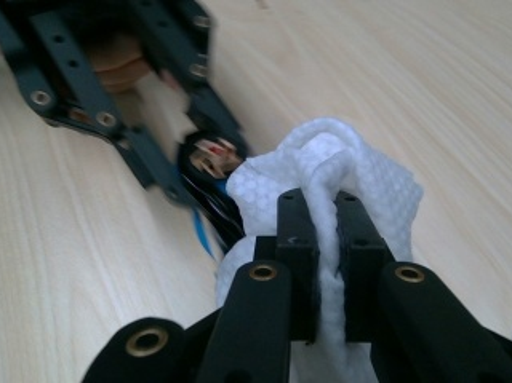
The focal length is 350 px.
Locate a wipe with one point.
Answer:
(342, 187)

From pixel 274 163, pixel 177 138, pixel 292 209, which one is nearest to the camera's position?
pixel 292 209

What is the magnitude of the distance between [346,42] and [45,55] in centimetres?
20.6

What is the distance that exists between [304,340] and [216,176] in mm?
77

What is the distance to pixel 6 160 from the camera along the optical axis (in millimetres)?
218

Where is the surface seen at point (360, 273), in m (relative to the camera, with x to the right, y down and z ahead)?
(0.022, 0.018, 0.073)

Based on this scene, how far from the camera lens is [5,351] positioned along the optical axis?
0.162 metres

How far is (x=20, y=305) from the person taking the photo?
172 millimetres

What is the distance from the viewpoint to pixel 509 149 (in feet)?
0.671

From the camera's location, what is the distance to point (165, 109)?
0.235 metres

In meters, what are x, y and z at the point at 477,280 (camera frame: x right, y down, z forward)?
(0.111, 0.044, 0.165)

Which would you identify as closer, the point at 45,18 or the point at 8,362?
the point at 45,18

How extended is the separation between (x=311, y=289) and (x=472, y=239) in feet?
0.478

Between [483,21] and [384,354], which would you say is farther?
[483,21]

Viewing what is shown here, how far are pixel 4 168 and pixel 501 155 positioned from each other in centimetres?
30.0

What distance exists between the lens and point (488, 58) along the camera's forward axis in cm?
24.9

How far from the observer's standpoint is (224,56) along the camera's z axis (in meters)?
0.261

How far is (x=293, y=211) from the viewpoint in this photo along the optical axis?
87 millimetres
